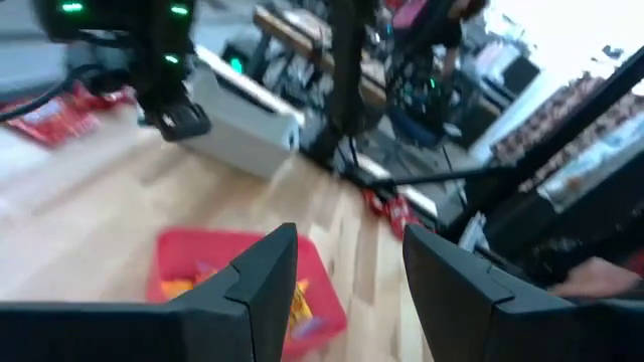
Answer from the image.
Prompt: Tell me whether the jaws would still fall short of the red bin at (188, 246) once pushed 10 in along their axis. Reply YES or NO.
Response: NO

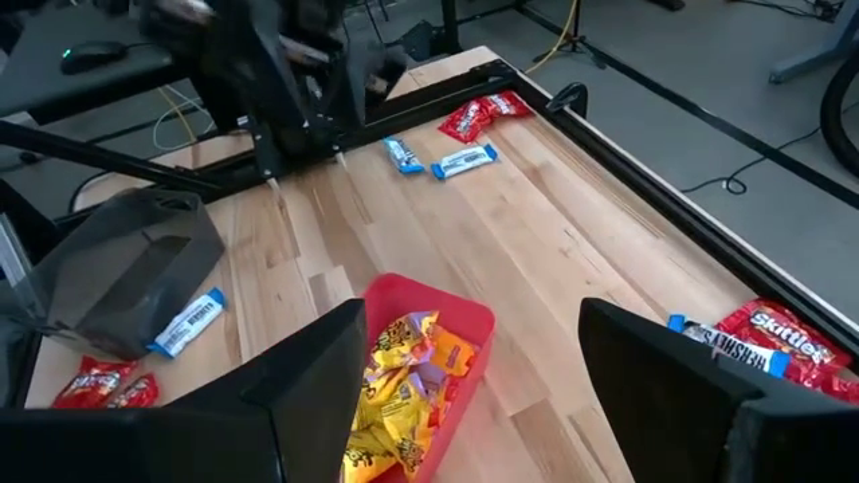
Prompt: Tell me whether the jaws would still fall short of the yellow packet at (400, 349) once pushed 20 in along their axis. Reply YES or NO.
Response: NO

